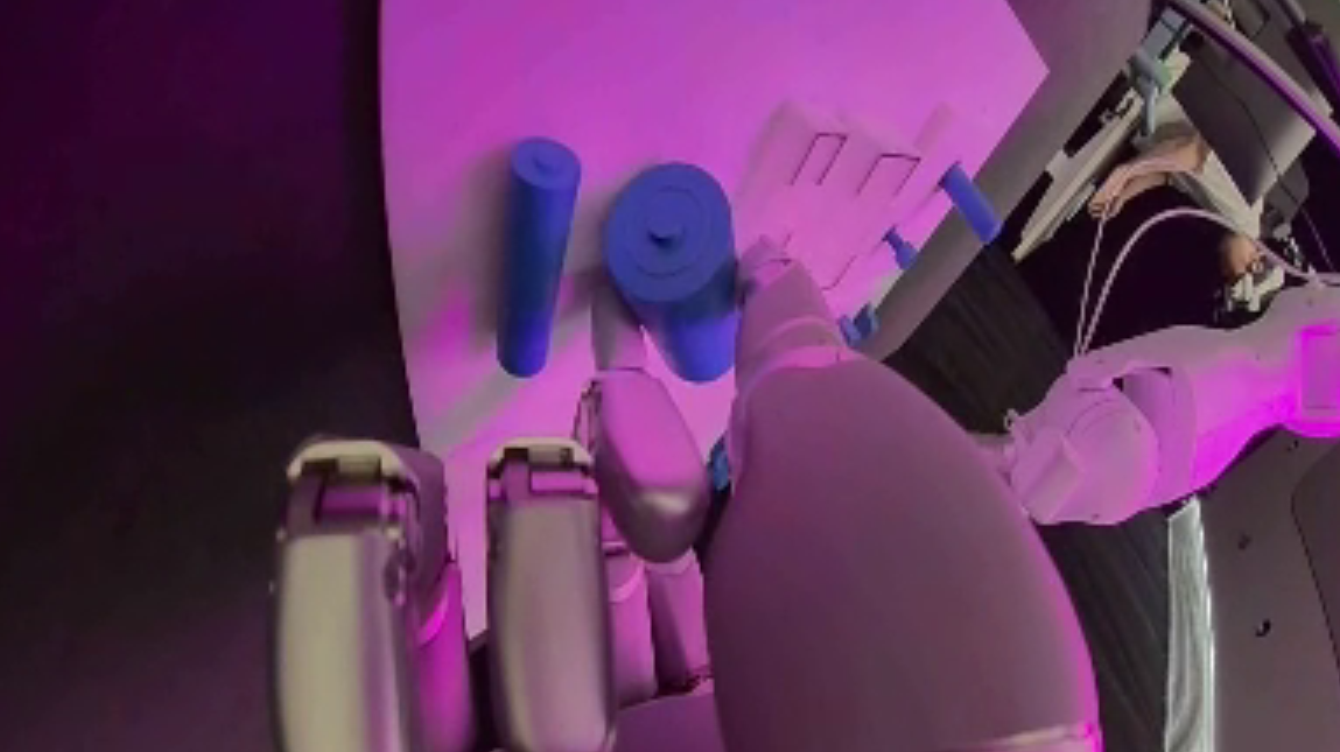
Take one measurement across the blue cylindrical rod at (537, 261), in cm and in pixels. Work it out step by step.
Physical span ≈ 4.8 cm
Edge pixels: (530, 377), (545, 143)
Span in the image = sqrt((545 - 530)^2 + (377 - 143)^2) = 234 px
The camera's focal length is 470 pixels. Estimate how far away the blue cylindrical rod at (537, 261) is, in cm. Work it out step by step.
Distance = focal length * physical span / span in the image = 470 * 4.8 / 234 = 9.6 cm
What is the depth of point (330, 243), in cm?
7.0
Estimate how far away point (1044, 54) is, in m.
0.239
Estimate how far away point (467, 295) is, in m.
0.102
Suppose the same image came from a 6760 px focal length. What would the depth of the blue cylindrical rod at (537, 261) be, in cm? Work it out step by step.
Distance = focal length * physical span / span in the image = 6760 * 4.8 / 234 = 138.7 cm
